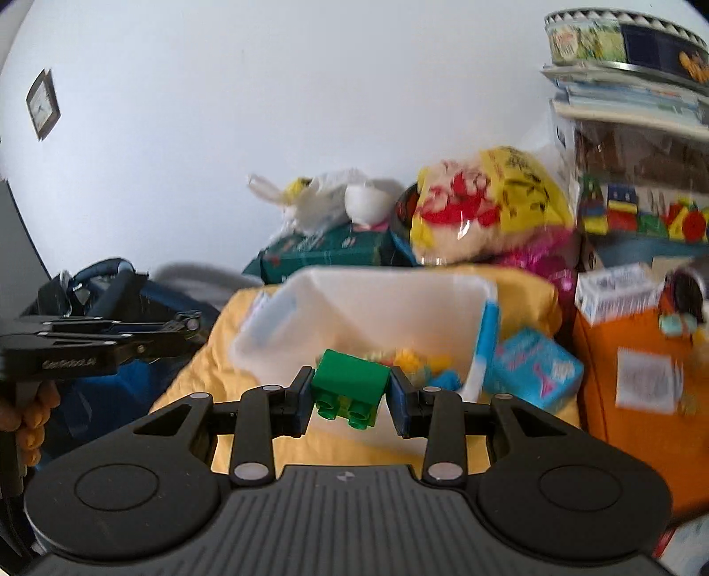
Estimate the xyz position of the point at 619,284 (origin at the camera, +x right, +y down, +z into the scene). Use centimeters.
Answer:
(30.2, -1.5, 28.4)

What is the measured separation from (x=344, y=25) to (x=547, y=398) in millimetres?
702

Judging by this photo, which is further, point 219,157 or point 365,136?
point 219,157

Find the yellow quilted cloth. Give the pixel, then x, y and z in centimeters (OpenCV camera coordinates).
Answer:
(284, 448), at (-8.7, 19.0, 38.1)

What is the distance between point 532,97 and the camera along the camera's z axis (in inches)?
18.48

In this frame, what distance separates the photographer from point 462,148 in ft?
1.92

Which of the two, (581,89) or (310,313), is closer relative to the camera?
(581,89)

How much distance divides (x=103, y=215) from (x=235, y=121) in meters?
0.81

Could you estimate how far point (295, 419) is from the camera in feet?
0.31

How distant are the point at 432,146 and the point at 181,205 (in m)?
0.75

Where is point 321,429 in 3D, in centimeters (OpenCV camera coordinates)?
(-4.0, 16.6, 39.2)

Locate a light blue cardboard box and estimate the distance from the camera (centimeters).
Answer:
(539, 370), 31.6 centimeters

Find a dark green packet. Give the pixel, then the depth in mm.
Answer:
[324, 251], 617 mm

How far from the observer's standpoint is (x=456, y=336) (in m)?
0.40

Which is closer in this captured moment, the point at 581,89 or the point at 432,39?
the point at 581,89

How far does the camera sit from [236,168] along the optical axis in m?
0.77

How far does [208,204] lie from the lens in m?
0.87

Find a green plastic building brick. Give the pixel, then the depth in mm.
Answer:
[350,381], 121 mm

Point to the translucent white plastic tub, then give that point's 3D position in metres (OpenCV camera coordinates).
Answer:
[399, 301], at (0.059, 0.006, 0.415)

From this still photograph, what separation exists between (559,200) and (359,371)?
446 mm

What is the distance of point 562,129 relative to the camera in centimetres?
37.6

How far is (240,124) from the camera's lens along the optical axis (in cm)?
68.5
